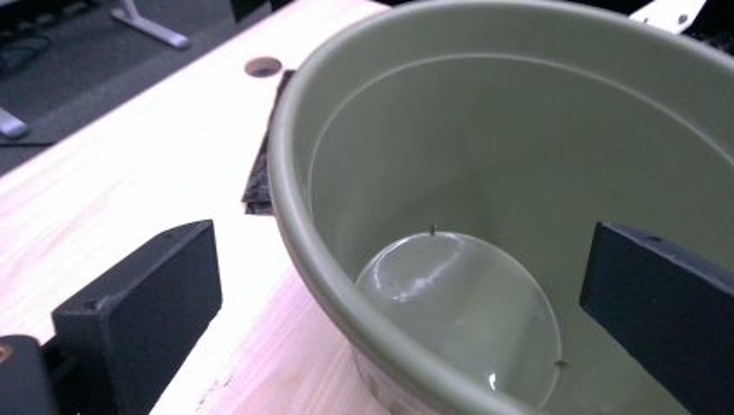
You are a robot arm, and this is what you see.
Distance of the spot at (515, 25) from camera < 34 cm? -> Yes.
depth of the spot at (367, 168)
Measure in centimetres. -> That's 21.4 cm.
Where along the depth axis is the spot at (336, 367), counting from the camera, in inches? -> Around 10.7 in.
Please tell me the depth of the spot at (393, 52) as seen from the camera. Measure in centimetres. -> 19.8 cm.
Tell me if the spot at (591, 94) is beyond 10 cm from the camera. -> Yes.
